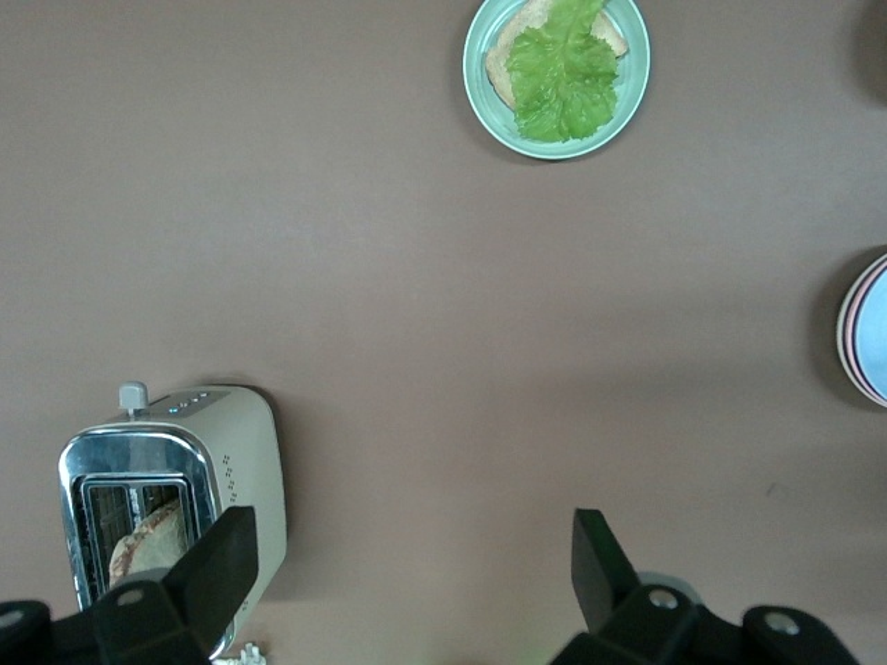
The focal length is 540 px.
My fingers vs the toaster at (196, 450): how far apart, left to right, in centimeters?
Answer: left: 22.5
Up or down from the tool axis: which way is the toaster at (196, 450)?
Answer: down
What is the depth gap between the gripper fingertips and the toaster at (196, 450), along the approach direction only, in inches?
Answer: 13.0
